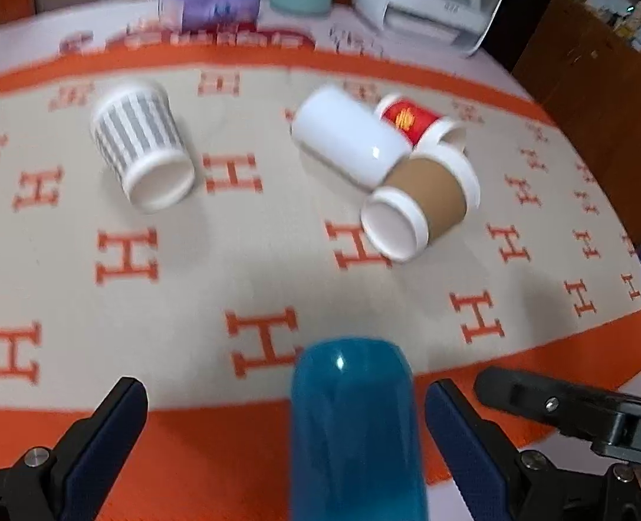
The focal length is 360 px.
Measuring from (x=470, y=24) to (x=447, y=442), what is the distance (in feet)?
2.386

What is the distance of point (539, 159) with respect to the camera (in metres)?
0.470

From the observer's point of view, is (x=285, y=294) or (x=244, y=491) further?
(x=285, y=294)

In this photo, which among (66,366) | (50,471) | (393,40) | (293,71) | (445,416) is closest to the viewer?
(50,471)

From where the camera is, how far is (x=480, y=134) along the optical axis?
1.458ft

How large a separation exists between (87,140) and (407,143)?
0.948ft

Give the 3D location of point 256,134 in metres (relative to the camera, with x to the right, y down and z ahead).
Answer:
(-0.058, -0.120, 0.325)

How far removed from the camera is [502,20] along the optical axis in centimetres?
167.3

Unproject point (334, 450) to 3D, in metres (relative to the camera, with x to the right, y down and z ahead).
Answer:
(0.008, 0.082, 0.143)

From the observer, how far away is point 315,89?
395 millimetres

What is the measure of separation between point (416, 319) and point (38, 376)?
0.262 meters

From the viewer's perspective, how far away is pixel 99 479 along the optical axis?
0.064 metres

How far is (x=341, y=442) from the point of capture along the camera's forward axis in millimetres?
144

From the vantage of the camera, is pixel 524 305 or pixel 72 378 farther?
pixel 524 305

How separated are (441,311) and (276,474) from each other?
0.552 feet

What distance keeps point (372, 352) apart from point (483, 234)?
0.711ft

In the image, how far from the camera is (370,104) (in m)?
0.405

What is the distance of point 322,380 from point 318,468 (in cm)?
4.3

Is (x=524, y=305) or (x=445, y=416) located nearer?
(x=445, y=416)

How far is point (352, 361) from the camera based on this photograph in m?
0.172

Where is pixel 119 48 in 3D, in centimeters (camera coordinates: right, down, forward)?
(-26.2, -29.6, 37.8)

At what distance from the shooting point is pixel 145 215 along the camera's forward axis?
0.248m

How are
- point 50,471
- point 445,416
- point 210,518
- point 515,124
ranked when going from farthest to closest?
1. point 515,124
2. point 210,518
3. point 445,416
4. point 50,471
